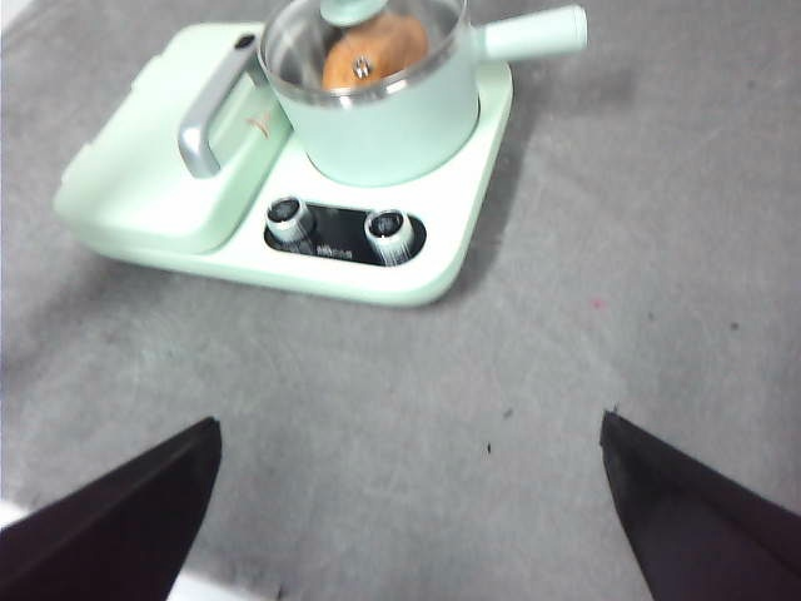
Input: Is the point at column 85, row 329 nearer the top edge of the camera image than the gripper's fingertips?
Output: Yes.
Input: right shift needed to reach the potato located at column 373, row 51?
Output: No.
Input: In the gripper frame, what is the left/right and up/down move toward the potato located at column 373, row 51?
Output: Left 2.6 cm, then up 9.0 cm.
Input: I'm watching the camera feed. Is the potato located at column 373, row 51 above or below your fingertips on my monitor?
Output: Above.
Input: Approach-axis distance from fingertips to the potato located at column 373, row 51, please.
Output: 33.3 cm.
